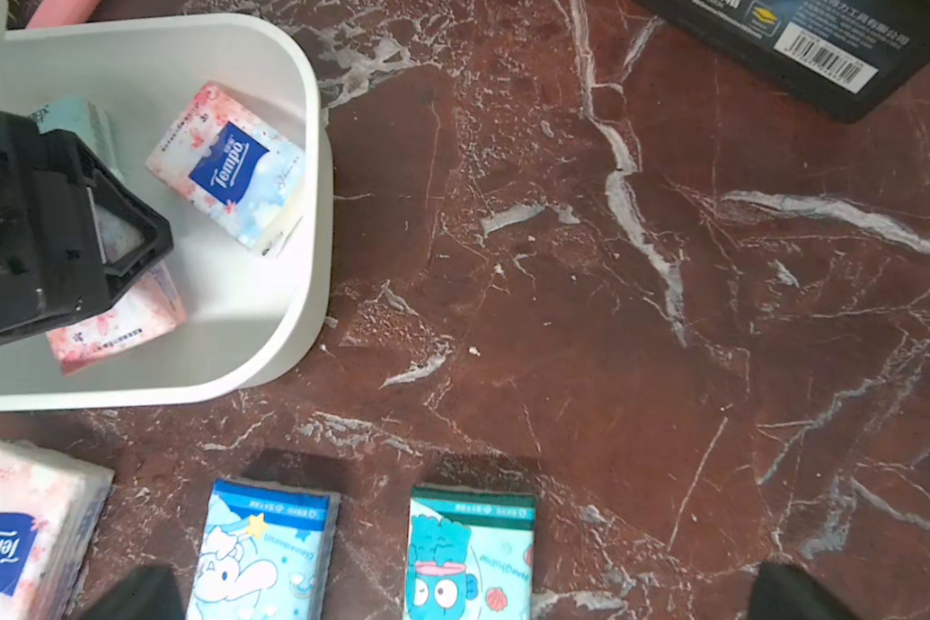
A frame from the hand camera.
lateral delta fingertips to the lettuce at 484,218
I can't see the lettuce here.
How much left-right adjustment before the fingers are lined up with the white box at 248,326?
The sideways correction needed to align the end effector with the white box at 248,326 is 108 mm left.
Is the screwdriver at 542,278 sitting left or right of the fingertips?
No screwdriver in view, so I can't say.
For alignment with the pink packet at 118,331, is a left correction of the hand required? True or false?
True
